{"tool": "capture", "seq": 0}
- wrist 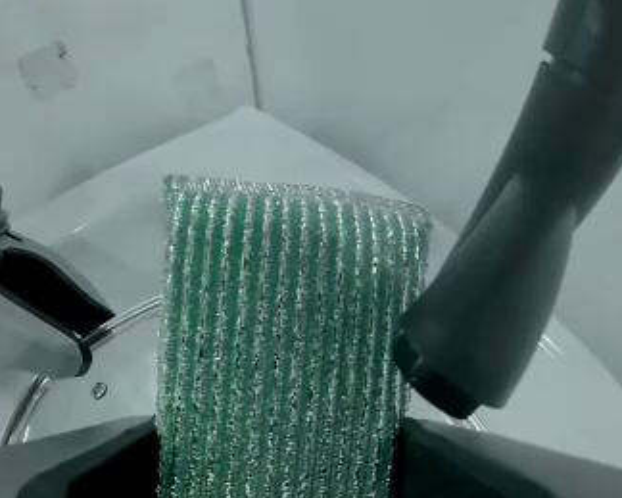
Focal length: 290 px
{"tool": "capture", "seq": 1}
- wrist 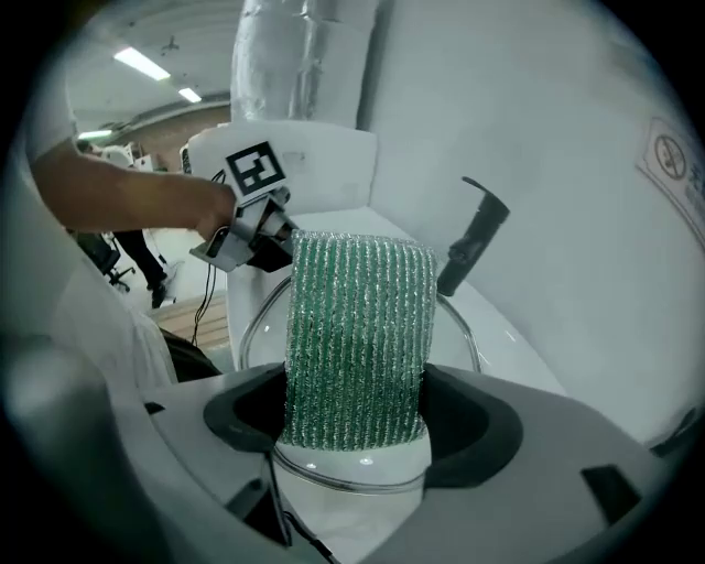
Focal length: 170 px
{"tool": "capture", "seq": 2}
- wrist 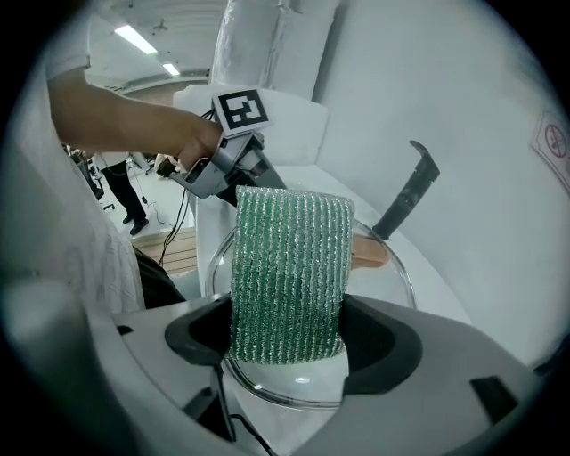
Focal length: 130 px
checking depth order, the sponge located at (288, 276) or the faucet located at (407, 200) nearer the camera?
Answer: sponge
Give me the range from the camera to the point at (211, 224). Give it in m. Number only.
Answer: 0.204
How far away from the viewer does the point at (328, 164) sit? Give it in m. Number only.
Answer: 0.487
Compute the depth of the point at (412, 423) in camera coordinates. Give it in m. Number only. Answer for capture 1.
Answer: 0.070
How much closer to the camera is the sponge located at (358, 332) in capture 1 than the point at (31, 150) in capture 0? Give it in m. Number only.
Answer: 0.184
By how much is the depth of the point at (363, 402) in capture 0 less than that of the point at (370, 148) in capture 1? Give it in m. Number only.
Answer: 0.352
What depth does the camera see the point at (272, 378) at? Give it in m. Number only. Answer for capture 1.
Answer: 0.063
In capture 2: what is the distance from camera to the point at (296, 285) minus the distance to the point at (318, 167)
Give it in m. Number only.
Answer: -0.418
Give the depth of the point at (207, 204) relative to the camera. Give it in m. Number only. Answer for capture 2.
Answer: 0.237
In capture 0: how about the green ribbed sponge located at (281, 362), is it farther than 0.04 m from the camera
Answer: Yes
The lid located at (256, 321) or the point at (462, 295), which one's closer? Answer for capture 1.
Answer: lid located at (256, 321)
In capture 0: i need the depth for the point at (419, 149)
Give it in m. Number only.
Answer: 0.248
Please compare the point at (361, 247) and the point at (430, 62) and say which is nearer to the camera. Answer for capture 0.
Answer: point at (361, 247)
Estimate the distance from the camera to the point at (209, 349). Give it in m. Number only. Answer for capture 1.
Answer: 0.899
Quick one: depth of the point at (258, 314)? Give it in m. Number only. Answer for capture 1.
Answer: 0.190
